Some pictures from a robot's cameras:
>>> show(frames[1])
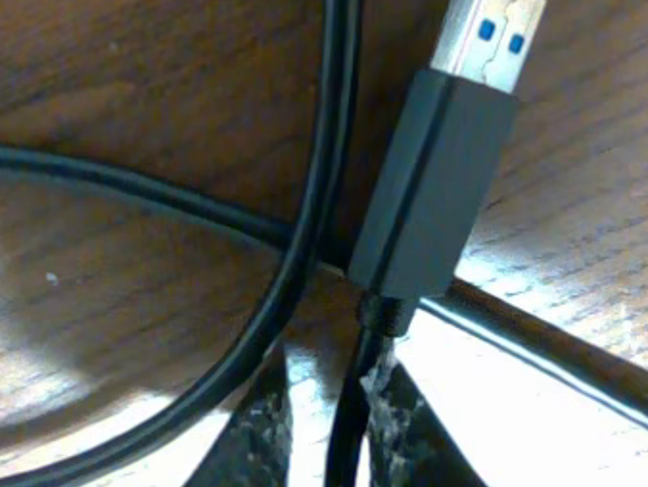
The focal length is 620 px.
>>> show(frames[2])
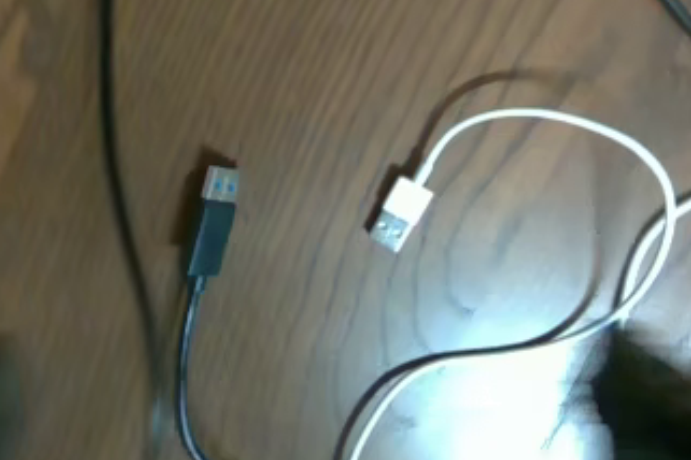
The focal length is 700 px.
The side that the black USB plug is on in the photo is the left.
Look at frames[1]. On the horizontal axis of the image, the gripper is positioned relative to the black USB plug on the left.
